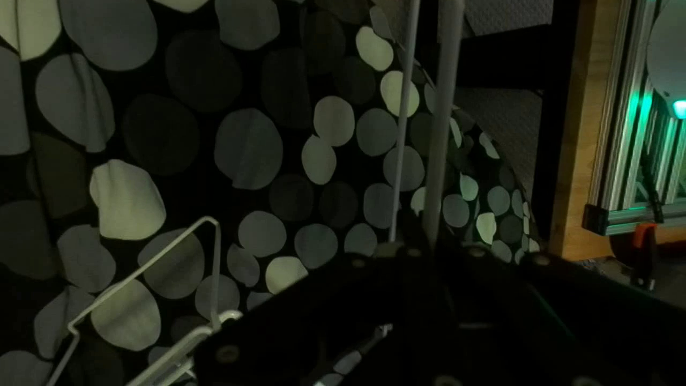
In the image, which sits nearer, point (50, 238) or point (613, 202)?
point (50, 238)

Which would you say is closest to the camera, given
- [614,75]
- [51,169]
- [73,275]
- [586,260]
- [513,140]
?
[51,169]

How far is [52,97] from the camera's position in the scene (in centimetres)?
34.9

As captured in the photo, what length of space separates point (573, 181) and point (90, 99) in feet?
1.962

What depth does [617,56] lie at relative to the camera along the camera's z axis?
50.9cm

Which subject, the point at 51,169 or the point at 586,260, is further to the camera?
the point at 586,260

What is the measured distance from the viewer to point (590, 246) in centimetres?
59.7

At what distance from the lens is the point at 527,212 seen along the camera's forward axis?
60.6 cm

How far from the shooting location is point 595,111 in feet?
1.760

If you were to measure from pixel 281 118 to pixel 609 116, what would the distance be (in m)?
0.437

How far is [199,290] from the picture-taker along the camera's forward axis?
44.5cm

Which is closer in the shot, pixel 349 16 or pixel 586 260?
pixel 349 16

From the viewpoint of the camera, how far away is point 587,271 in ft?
0.382

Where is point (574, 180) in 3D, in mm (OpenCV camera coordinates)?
(327, -20, 563)

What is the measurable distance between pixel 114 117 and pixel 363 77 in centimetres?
26.0

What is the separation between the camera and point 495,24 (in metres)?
1.217

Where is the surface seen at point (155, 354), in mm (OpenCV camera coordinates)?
(-220, 185, 455)

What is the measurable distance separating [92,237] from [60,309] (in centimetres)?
8.4

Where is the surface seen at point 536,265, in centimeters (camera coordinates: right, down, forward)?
(5.7, 2.1, 11.8)

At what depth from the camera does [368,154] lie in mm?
464

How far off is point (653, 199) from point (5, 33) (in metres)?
0.759

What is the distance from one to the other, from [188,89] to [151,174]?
0.095 m

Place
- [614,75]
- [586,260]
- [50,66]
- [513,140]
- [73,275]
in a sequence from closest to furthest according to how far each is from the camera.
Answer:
[50,66] < [73,275] < [614,75] < [586,260] < [513,140]
